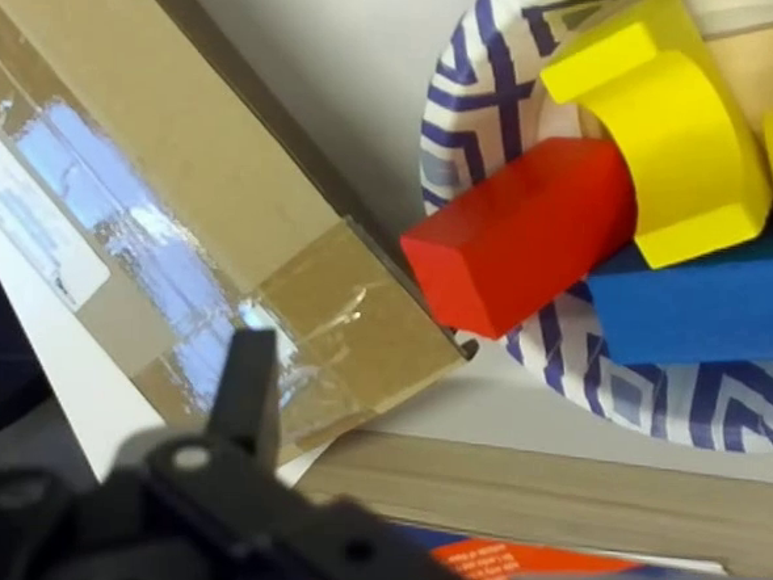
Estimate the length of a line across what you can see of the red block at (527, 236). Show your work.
True size ≈ 3.8 cm
Edge pixels: (488, 177), (564, 292)
Size in pixels = sqrt((564 - 488)^2 + (292 - 177)^2) = 138 px
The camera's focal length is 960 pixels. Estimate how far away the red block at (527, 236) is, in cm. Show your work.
Distance from the camera = focal length * true size / size in pixels = 960 * 3.8 / 138 = 26.4 cm
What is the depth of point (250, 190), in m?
0.283
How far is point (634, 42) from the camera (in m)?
0.227
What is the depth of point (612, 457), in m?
0.339
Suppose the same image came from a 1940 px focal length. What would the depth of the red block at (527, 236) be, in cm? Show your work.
Distance from the camera = focal length * true size / size in pixels = 1940 * 3.8 / 138 = 53.4 cm
